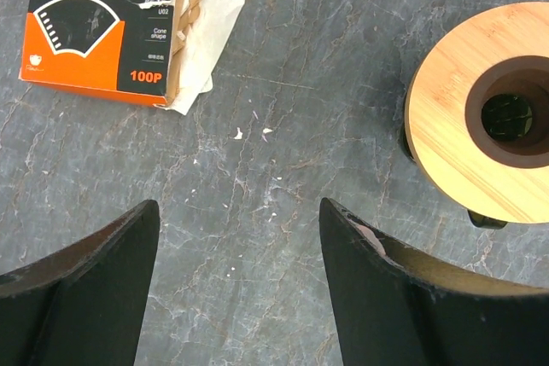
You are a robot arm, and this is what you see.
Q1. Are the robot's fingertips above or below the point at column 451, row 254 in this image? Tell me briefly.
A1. The robot's fingertips appear above the point at column 451, row 254 in the image.

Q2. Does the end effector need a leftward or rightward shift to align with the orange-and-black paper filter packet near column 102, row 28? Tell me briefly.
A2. Easy: left.

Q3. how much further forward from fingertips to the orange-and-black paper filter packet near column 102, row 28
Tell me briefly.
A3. Around 18.6 centimeters to go.

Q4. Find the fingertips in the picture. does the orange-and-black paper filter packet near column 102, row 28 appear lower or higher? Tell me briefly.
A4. The orange-and-black paper filter packet near column 102, row 28 is higher in the picture.

